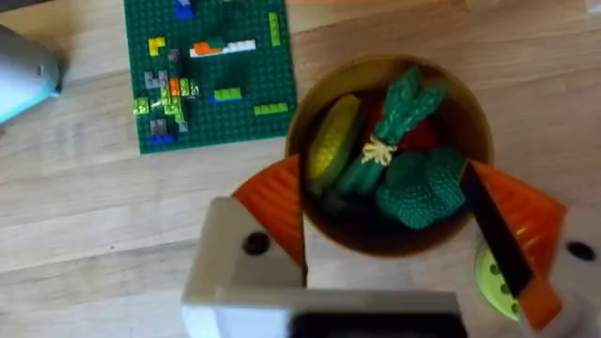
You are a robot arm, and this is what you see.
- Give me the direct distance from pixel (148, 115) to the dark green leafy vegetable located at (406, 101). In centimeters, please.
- ~26.0 centimetres
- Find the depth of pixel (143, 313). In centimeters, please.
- It's 34.5 centimetres away.
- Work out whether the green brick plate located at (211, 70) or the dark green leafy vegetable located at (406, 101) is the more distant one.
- The farther one is the green brick plate.
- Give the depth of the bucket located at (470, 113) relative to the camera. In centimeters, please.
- Its depth is about 24.3 centimetres.
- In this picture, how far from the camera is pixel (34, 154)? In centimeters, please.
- Approximately 36.9 centimetres.
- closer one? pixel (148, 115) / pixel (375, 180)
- Pixel (375, 180), by the look of it.
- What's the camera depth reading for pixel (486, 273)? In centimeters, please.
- 29.8 centimetres from the camera.
